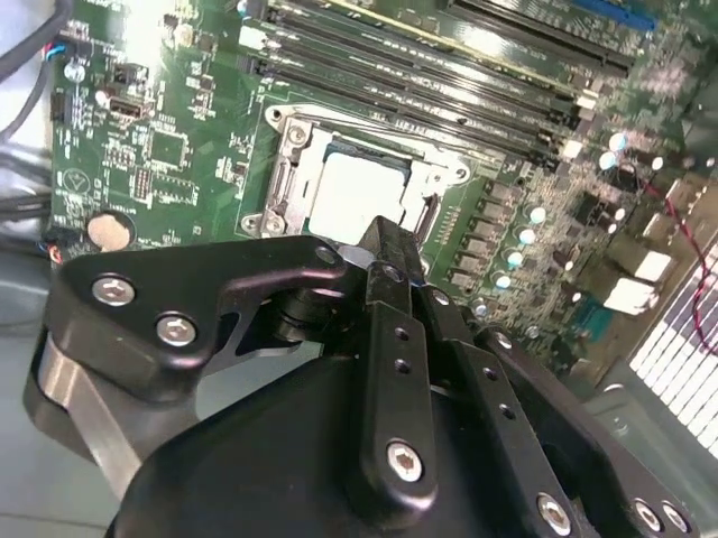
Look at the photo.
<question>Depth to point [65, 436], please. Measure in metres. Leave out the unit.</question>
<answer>0.079</answer>
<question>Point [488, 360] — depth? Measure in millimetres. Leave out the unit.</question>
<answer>103</answer>
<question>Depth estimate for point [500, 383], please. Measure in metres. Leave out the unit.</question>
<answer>0.094</answer>
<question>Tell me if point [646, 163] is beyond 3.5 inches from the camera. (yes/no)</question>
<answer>Yes.</answer>
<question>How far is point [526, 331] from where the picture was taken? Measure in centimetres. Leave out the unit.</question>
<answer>27.1</answer>
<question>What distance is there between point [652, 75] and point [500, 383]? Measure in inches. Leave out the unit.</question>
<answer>7.7</answer>
